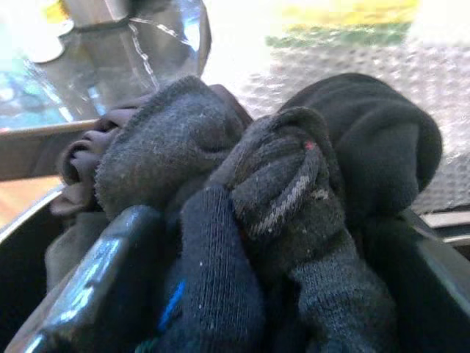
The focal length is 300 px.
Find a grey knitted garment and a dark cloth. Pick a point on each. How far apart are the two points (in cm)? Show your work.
Grey knitted garment: at (181, 135), depth ≈ 10.2 cm
Dark cloth: at (387, 143), depth ≈ 8.8 cm
Offset in the image plane ≈ 6.3 cm
Depth offset = 10.2 - 8.8 = 1.4 cm
Distance = √(offset in the image plane² + depth offset²) = √(6.3² + 1.4²) = 6.5 cm
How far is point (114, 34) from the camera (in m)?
0.581
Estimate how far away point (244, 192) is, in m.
0.076
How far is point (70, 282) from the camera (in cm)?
6.2
